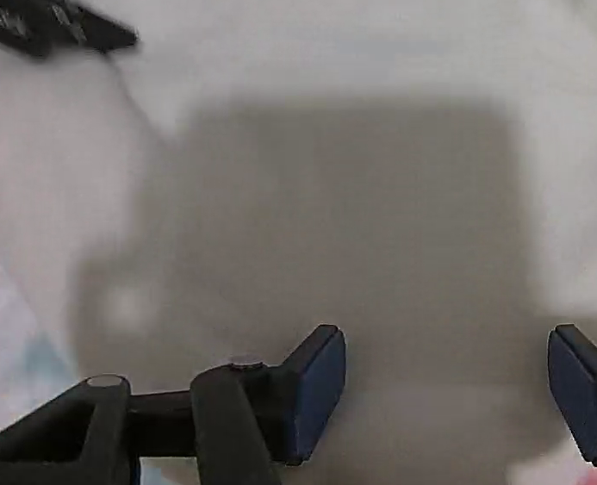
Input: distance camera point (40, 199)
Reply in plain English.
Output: Relative to the camera, point (40, 199) sits at a depth of 22.4 cm.
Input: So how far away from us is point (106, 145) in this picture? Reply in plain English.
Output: Point (106, 145) appears at a camera distance of 22.8 cm.
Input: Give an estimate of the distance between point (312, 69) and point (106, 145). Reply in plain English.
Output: From point (312, 69) to point (106, 145) it is 8.1 cm.
